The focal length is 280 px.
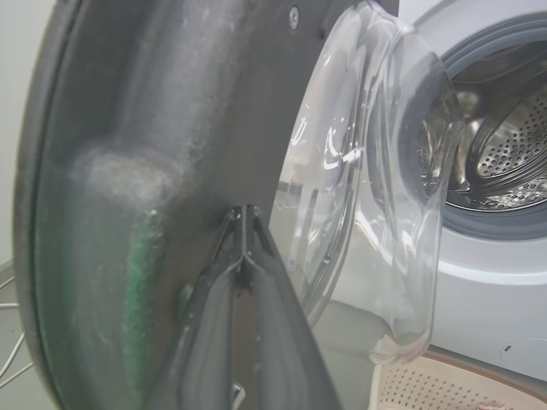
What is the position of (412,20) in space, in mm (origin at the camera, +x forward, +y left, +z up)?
(399, -198, 263)

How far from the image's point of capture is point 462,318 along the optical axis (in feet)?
1.95

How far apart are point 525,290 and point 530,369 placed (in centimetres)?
22.3

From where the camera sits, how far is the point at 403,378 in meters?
0.53

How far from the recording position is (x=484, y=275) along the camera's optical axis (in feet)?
1.78

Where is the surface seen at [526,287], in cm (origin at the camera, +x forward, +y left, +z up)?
(51.5, -44.6, -14.6)

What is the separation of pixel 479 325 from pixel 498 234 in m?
0.21

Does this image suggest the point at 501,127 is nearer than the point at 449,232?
No

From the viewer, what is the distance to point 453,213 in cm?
52.3

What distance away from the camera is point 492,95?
2.333ft

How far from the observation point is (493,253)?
526mm

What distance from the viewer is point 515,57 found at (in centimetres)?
63.8

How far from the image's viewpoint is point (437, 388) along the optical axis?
20.47 inches

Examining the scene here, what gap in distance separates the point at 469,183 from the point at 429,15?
569mm

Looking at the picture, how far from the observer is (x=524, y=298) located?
20.73 inches

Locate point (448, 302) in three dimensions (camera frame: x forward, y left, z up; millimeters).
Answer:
(586, -349, -195)

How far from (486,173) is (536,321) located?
0.40 m

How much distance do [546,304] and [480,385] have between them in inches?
7.43

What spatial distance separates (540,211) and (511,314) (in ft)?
0.68

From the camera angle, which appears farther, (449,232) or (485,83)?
(485,83)
